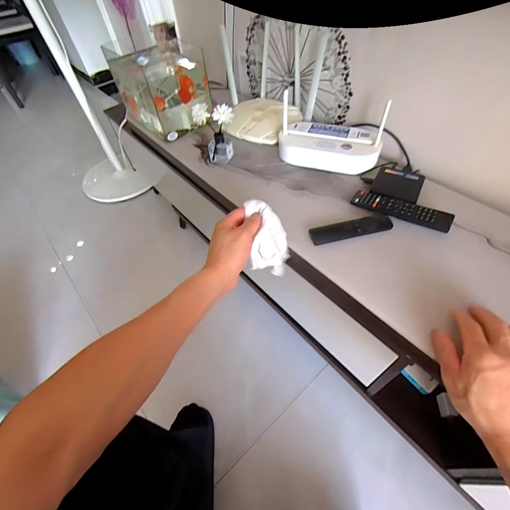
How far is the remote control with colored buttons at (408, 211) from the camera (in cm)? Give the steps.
Edge pixels: (353, 196), (451, 225)
Real span ≈ 19.0 cm
Span in the image = √((451 − 353)² + (225 − 196)²) = 102 px
Focal length ≈ 280 px
Depth = focal length × real span ÷ span in the image = 280 × 19.0 ÷ 102 = 52.2 cm
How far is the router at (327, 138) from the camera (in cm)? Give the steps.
Edge pixels: (279, 132), (382, 144)
Real span ≈ 22.6 cm
Span in the image = √((382 − 279)² + (144 − 132)²) = 104 px
Depth = focal length × real span ÷ span in the image = 280 × 22.6 ÷ 104 = 60.8 cm
